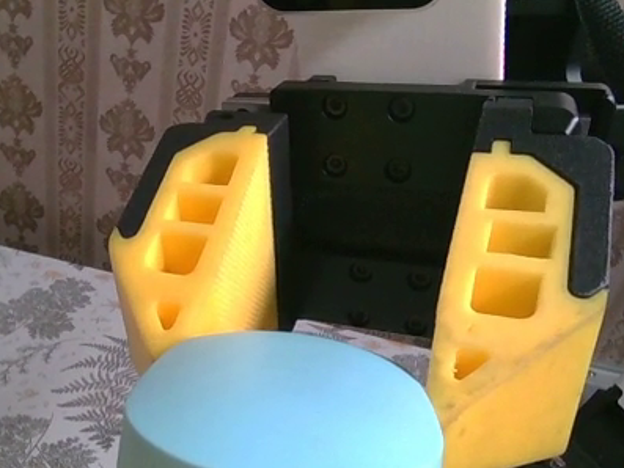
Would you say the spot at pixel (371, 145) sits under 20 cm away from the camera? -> yes
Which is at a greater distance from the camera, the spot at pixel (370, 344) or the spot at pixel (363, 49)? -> The spot at pixel (370, 344), it's more distant.
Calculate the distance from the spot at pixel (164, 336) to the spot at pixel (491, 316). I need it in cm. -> I get 5.4 cm.
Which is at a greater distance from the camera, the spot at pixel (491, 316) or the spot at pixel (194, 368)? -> Looks like the spot at pixel (491, 316).
